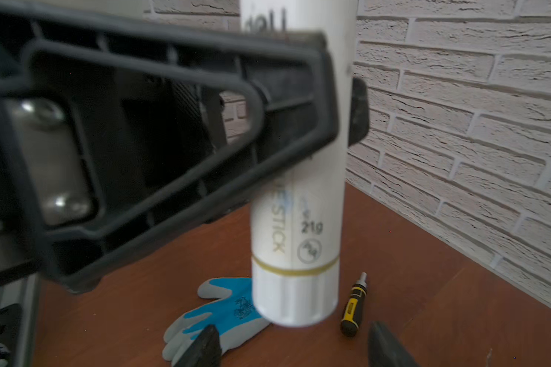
How far back from the lens is the yellow-black screwdriver handle?
A. 19.6 centimeters B. 36.9 centimeters
B
how far in front of the tool tip is the blue-and-grey glove, along the approach
A. 3.0 centimeters B. 10.8 centimeters C. 5.7 centimeters D. 20.6 centimeters
D
side-to-side offset of the blue-and-grey glove from fingertips
A. right 9.0 centimeters B. left 9.0 centimeters
B
What is the distance between the camera and the white glue stick?
A. 1.2 centimeters B. 5.5 centimeters C. 11.8 centimeters D. 2.6 centimeters
B
